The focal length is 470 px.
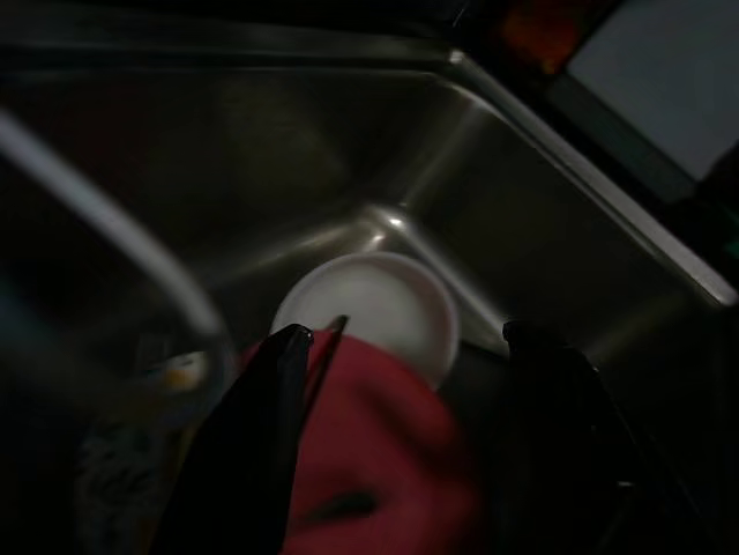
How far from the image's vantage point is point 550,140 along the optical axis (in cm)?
46.2

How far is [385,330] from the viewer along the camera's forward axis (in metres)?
0.416

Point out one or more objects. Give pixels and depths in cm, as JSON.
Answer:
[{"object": "white bowl", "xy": [371, 311], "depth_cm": 41.2}]

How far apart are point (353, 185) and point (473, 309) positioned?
19.0 cm

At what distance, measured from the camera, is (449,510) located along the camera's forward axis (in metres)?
0.321

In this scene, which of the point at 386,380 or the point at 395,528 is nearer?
the point at 395,528

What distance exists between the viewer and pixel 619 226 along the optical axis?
17.68 inches

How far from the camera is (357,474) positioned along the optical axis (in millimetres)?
310

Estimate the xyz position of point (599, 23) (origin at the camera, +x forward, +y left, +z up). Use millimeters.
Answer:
(498, -238, 265)

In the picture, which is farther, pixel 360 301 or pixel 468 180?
pixel 468 180

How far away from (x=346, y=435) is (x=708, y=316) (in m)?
0.335

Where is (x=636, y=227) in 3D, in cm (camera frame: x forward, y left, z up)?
(44.3, -24.7, 4.4)

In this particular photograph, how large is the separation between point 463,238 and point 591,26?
10.32 inches

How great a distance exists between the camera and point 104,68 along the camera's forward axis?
21.0cm

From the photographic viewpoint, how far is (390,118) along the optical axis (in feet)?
1.451

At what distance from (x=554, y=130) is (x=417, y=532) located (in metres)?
0.379

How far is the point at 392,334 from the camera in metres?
0.417

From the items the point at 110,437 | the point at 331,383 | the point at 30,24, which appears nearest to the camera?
the point at 30,24
